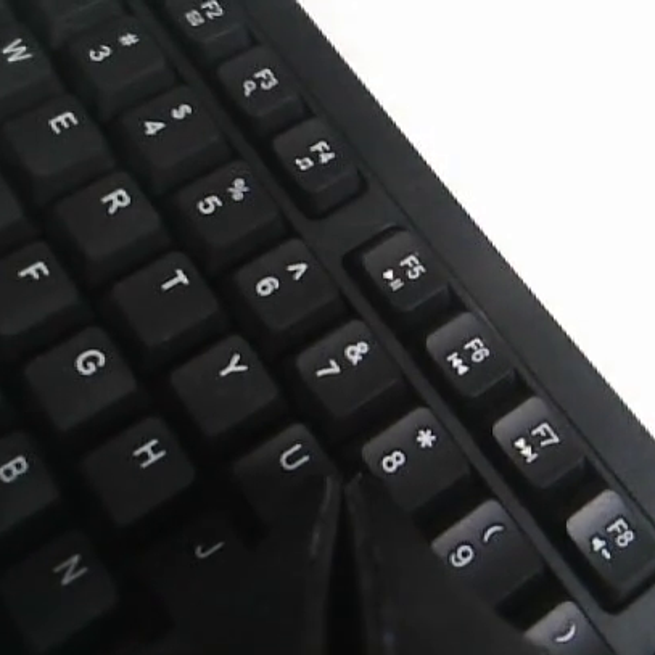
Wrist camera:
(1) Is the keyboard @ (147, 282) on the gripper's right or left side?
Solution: Left
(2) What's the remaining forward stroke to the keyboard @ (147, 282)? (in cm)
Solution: About 3.2 cm
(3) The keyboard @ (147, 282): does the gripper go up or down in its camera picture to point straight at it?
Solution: Up
